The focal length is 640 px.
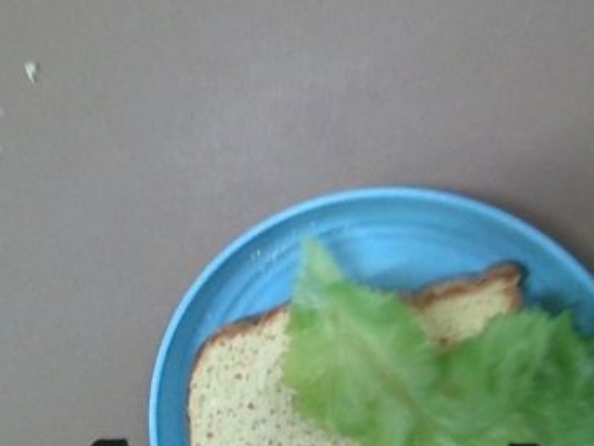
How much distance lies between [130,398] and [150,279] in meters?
0.058

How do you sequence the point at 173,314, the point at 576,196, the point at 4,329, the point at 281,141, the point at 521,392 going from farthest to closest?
1. the point at 4,329
2. the point at 173,314
3. the point at 281,141
4. the point at 576,196
5. the point at 521,392

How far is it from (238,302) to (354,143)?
3.23 inches

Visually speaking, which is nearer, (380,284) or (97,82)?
(380,284)

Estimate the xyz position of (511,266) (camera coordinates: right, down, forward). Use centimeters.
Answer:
(8.3, 1.7, 24.0)

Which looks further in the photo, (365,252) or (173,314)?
(173,314)

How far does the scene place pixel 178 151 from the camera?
28.9 centimetres

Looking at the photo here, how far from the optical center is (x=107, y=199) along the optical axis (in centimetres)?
29.9

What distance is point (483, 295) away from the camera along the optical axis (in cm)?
24.2

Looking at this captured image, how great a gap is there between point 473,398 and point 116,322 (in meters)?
0.165

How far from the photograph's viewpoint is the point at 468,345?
23.8cm

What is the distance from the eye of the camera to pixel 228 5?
0.908 ft

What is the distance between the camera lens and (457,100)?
257mm

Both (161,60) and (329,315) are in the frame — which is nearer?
(329,315)

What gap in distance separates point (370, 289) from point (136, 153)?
0.124 metres

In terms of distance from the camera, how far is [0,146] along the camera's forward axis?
30.9 cm

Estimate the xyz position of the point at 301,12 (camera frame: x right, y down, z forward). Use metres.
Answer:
(0.002, -0.088, 0.269)

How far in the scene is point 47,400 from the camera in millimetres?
317

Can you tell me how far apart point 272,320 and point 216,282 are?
28mm

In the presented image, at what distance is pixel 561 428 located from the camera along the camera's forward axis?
0.740 ft

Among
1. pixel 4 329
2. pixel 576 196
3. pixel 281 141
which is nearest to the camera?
pixel 576 196

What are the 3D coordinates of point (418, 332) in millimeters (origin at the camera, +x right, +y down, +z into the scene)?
(46, 41, 238)

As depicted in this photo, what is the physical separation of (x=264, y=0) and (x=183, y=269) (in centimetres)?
12.2
